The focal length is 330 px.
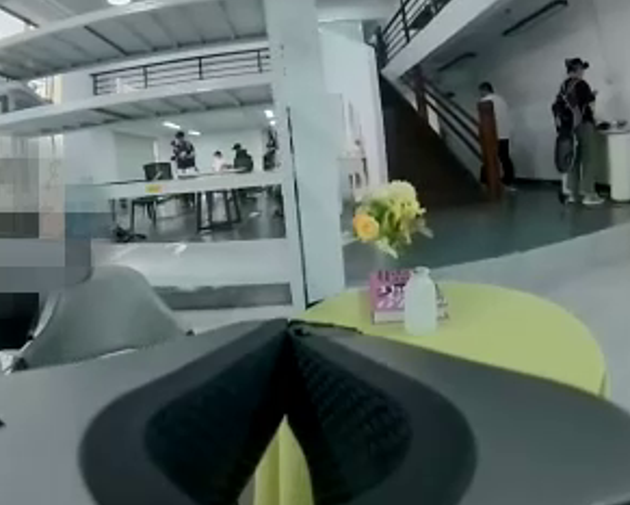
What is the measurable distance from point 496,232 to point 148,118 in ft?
9.545

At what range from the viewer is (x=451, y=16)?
3.700 m

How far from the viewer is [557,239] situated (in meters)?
2.326

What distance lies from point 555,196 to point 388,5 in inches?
270.29

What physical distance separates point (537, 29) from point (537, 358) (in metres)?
5.073

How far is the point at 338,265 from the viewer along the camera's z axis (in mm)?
1935

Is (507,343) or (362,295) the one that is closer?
(507,343)

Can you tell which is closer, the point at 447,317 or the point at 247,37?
the point at 447,317

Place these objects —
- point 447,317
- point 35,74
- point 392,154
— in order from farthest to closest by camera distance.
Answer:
point 392,154
point 35,74
point 447,317

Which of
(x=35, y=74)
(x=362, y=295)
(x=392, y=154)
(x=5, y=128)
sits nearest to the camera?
(x=362, y=295)

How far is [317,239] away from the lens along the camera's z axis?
6.171 feet

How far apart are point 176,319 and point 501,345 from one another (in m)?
0.864

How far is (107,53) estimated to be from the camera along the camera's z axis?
1.518m

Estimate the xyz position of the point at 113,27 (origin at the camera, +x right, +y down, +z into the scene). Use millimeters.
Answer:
(-1042, -1098, 1210)

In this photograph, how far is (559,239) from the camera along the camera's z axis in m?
2.324

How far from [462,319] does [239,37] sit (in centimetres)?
191.0

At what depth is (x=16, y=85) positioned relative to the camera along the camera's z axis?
1.274 meters

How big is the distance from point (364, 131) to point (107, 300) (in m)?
3.797

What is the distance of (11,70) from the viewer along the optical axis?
1401 millimetres

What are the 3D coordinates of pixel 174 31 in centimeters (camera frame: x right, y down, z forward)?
(-78.8, -119.5, 142.6)

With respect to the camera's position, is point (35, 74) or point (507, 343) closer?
point (507, 343)

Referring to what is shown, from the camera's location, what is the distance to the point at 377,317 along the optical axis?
0.745 meters

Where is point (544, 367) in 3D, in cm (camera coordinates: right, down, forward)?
(39.7, 22.0, 53.3)
